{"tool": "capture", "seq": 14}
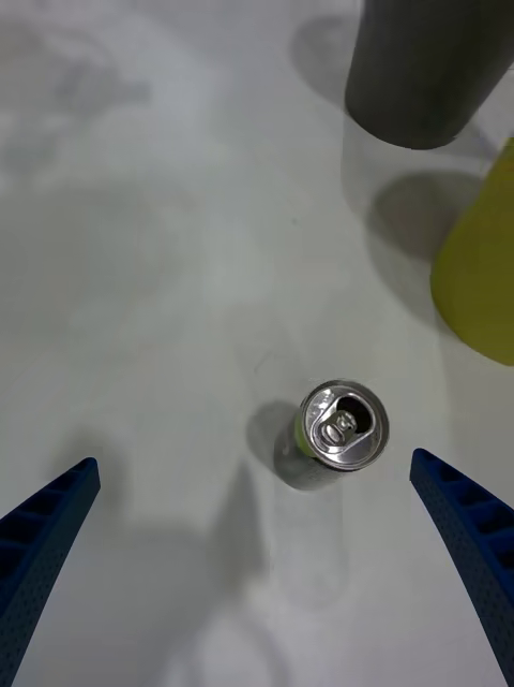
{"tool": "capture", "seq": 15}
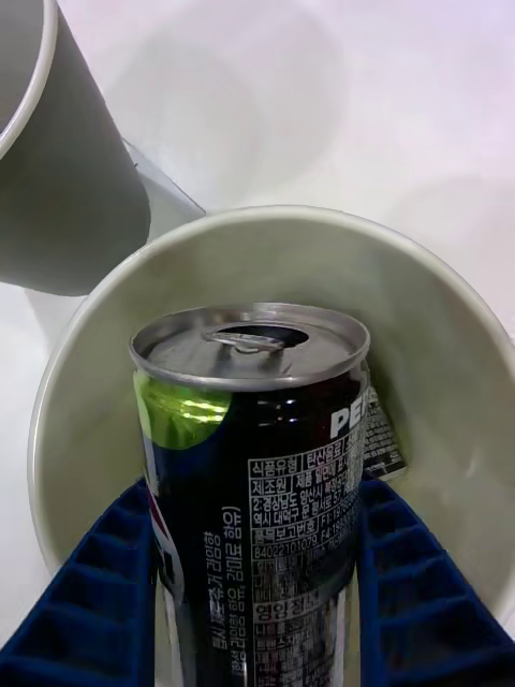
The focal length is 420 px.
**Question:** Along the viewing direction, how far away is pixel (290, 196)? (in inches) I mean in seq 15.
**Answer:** Close to 16.2in.

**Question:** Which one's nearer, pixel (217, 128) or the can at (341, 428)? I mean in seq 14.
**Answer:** That would be the can at (341, 428).

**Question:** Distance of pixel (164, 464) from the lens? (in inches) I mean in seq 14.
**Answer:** Looks like 12.2in.

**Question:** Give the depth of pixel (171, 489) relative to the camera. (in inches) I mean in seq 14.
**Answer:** Looks like 12.0in.

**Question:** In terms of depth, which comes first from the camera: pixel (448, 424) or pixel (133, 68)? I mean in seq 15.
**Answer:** pixel (448, 424)

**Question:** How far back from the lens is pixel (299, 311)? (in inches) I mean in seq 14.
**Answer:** The camera is 15.0in from pixel (299, 311).

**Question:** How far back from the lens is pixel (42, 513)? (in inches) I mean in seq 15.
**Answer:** About 6.7in from the camera.

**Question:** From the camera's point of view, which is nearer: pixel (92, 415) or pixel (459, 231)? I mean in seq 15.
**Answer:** Looks like pixel (92, 415).

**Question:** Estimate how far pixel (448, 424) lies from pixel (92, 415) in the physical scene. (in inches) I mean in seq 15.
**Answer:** About 7.5in, straight-line.

